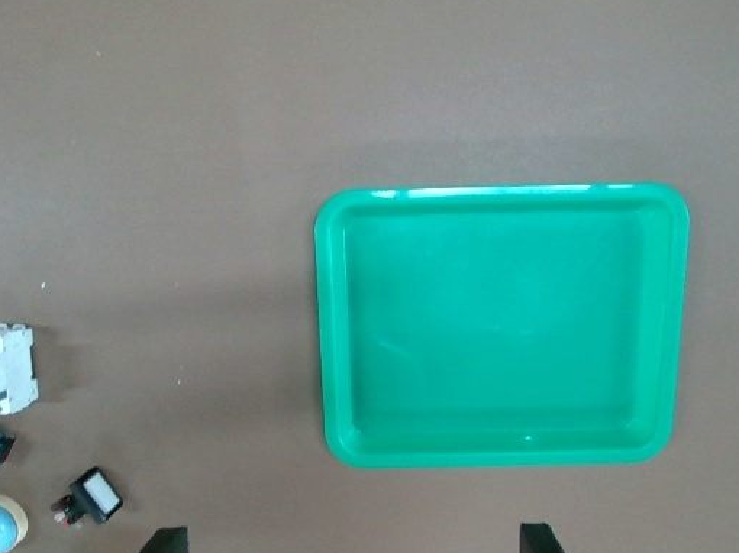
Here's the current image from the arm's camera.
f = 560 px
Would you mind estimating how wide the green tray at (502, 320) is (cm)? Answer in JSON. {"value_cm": 33.0}
